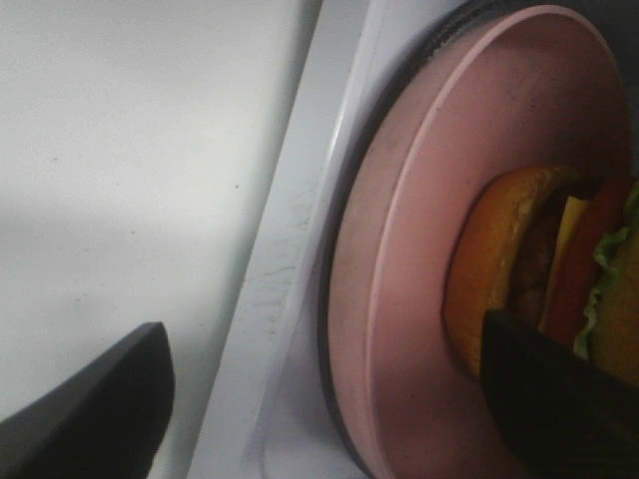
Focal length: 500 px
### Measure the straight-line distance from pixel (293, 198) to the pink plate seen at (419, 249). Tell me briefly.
Approximately 2.4 inches.

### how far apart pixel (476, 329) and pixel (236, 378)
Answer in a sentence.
I'd say 3.8 inches.

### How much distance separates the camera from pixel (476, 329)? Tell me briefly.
8.0 inches or so.

